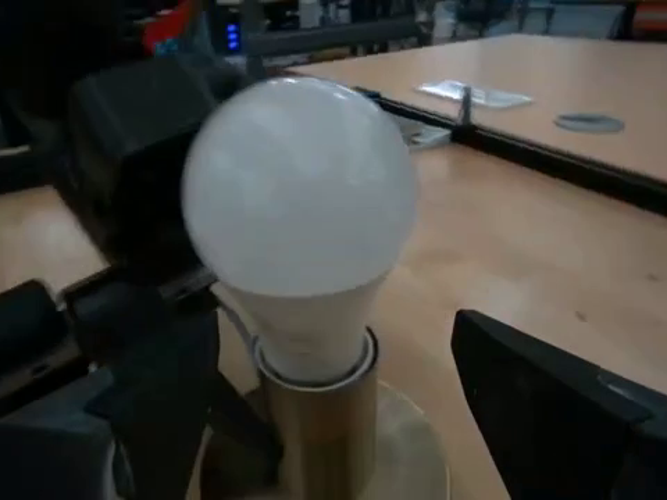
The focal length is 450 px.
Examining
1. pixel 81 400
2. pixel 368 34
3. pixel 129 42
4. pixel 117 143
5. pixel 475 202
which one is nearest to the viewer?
pixel 81 400

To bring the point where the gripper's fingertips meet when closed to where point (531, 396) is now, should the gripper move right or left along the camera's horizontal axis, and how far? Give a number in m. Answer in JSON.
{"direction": "right", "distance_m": 0.032}

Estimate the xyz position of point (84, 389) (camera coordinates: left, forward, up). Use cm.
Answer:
(3.7, 6.4, -2.1)

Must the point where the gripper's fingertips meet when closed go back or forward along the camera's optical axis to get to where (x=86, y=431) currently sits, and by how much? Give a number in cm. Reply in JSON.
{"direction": "back", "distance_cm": 5.7}

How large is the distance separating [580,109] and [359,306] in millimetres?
654

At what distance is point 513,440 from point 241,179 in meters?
0.073

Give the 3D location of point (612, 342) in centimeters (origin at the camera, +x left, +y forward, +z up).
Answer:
(-14.8, 25.4, -5.0)

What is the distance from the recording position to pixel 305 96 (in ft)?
0.331

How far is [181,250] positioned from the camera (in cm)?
17.4

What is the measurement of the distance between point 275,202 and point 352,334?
0.046 m

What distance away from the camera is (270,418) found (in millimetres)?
150

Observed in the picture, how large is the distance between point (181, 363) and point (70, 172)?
5.71 inches

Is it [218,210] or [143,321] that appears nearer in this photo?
[218,210]

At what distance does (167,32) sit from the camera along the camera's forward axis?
0.529ft

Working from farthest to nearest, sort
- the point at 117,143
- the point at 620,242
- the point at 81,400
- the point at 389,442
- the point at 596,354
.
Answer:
the point at 620,242 → the point at 596,354 → the point at 389,442 → the point at 117,143 → the point at 81,400

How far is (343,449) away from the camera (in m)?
0.147

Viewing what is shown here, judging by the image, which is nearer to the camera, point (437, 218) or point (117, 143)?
point (117, 143)

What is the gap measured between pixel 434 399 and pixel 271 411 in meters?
0.103

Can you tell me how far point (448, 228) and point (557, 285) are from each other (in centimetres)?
9.3

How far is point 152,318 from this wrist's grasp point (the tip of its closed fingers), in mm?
75

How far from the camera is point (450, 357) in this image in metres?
0.245

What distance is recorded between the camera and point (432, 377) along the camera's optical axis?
23.3 cm

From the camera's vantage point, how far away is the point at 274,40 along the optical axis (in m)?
2.232

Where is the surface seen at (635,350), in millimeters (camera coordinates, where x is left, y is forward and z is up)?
(-157, 249, -53)

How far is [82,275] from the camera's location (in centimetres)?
31.4

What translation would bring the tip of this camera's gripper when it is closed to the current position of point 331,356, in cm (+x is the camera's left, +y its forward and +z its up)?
(0.1, 1.7, -1.0)

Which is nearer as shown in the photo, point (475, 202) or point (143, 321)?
point (143, 321)
